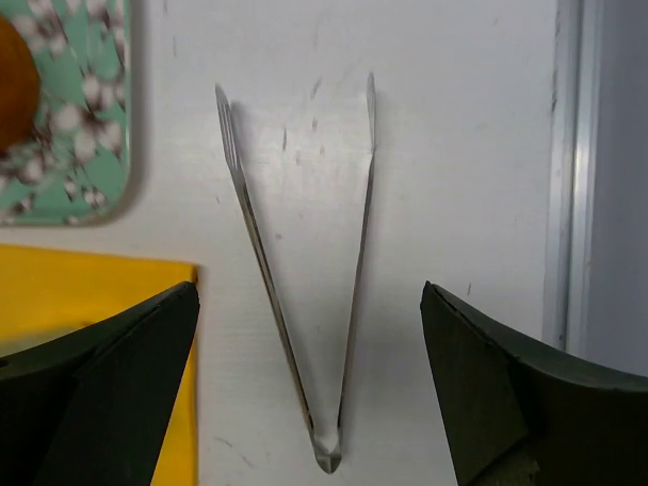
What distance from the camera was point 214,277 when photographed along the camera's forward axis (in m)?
0.311

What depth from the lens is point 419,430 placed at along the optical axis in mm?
309

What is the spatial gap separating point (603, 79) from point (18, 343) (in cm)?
47.6

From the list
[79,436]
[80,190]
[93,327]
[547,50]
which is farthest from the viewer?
[80,190]

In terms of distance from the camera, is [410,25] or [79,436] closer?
[79,436]

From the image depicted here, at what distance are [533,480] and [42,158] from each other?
14.21 inches

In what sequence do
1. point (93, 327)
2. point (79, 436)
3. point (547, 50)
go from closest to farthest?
point (79, 436) → point (93, 327) → point (547, 50)

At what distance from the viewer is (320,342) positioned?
12.18 inches

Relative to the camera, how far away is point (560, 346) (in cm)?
30.7

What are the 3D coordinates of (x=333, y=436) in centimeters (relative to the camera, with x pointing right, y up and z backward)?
(0.7, -14.6, -31.2)

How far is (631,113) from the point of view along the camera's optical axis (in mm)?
285

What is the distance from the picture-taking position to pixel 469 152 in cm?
29.7

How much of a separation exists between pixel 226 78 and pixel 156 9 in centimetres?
7.2

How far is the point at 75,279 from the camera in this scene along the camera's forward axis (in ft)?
1.010

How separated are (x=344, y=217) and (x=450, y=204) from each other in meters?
0.076

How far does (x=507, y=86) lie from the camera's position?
0.293 m

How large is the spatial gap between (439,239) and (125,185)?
23.4 cm

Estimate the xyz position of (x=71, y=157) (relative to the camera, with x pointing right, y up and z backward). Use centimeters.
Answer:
(-18.8, 6.4, -31.0)

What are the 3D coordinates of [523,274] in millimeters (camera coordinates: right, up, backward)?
(144, -23, -298)

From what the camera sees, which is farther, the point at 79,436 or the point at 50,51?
the point at 50,51

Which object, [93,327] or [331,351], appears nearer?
[93,327]

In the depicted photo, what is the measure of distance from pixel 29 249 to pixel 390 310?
0.898 feet

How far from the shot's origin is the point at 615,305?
0.296 meters
